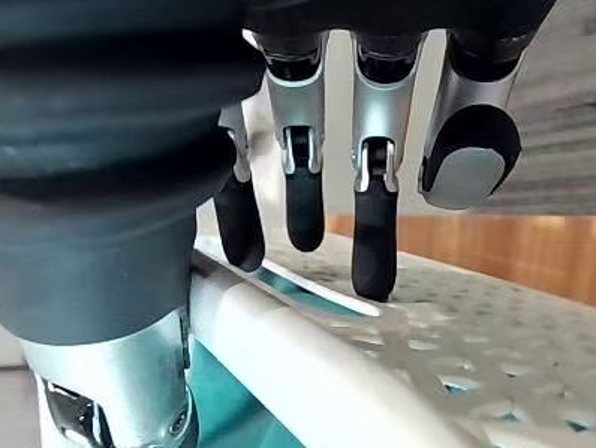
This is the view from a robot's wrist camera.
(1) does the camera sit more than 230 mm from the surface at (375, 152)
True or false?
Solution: False
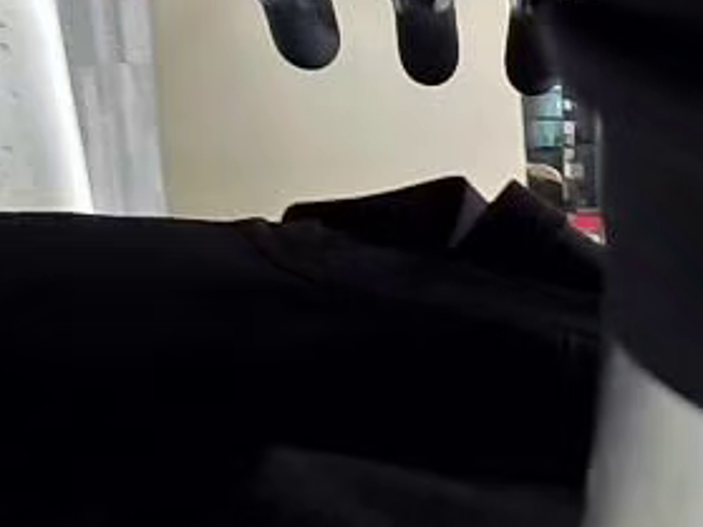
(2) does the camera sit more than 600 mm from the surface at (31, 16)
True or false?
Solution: False
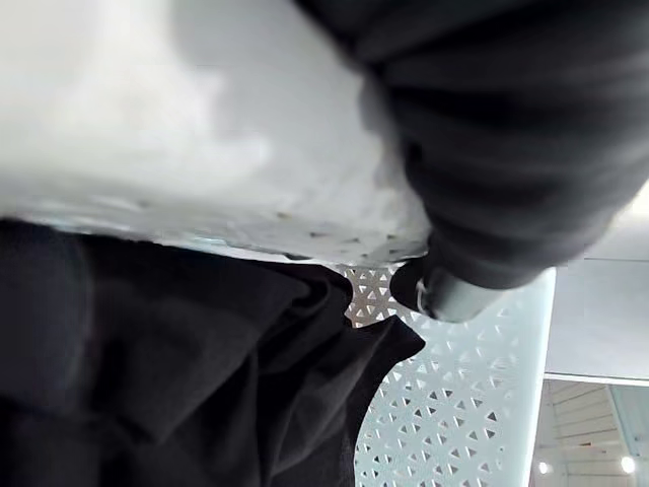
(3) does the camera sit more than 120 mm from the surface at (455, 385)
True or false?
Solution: True
